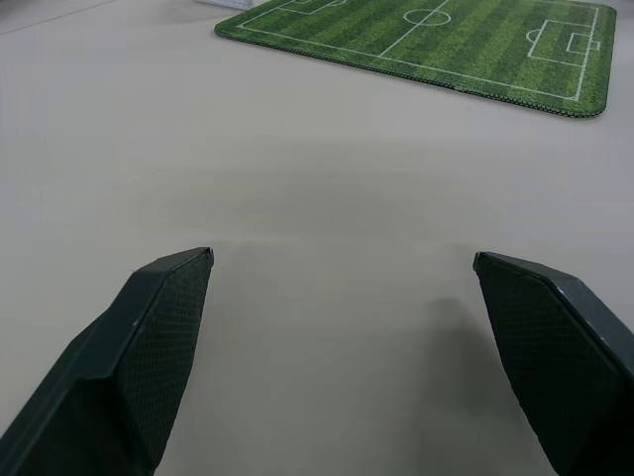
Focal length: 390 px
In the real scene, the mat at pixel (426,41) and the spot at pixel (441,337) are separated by 21 cm, point to point.
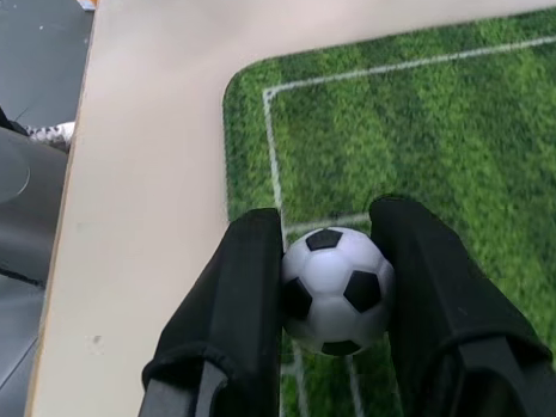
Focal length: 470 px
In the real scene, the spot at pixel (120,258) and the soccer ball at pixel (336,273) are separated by 8 cm, point to point.
